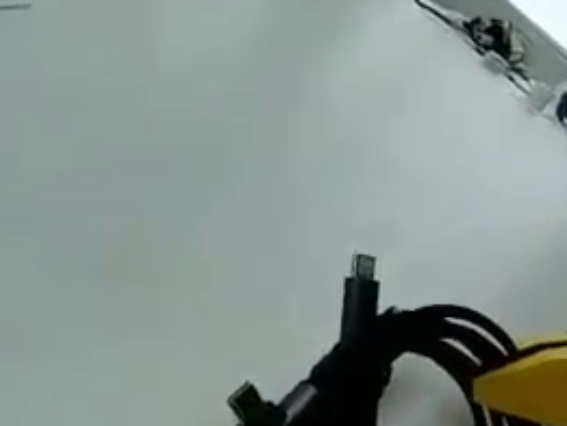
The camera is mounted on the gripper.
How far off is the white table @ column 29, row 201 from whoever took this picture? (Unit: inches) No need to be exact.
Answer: 6 in.
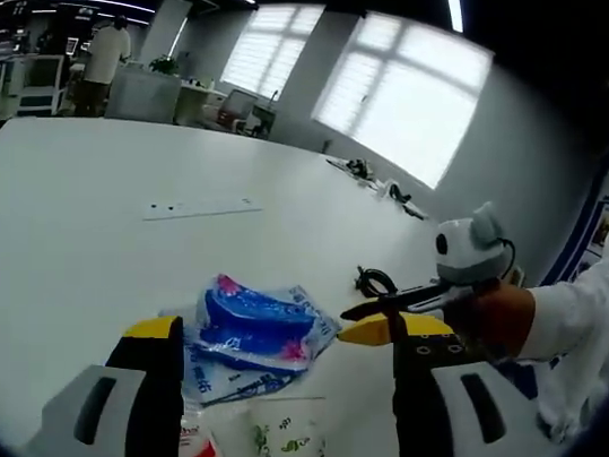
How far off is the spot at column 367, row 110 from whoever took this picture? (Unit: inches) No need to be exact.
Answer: 94 in.
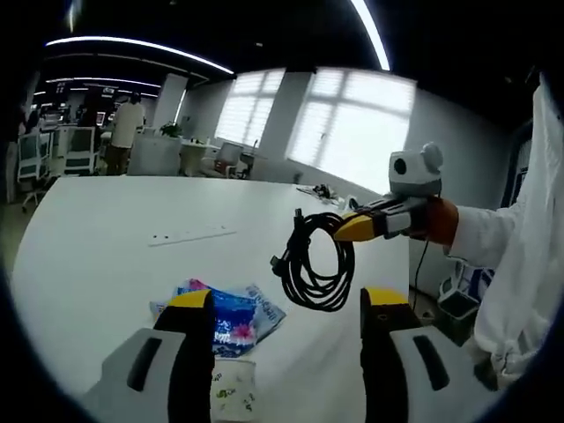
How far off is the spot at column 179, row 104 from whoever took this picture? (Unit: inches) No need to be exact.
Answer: 169 in.
